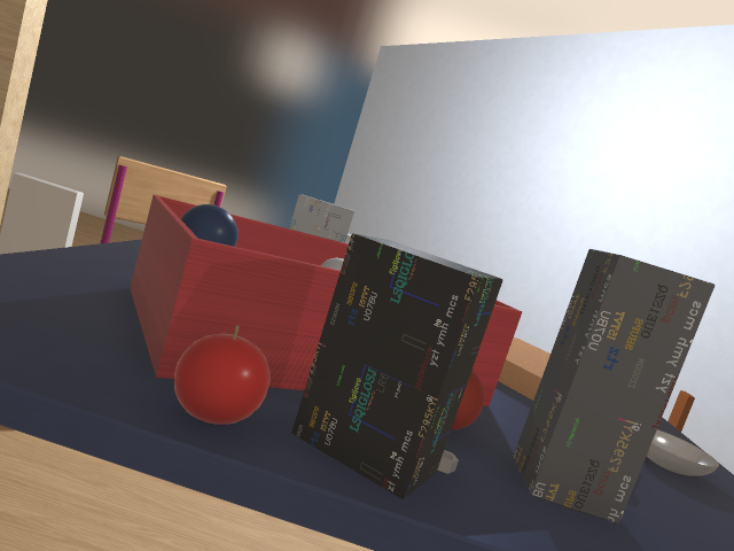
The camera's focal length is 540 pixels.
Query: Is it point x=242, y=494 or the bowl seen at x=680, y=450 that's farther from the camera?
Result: The bowl seen at x=680, y=450.
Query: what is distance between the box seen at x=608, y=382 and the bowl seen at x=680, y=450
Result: Approximately 13 in.
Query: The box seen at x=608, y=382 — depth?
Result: Approximately 17 in.
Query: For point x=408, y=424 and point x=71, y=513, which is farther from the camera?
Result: Point x=71, y=513.
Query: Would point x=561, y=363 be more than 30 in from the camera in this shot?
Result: No.
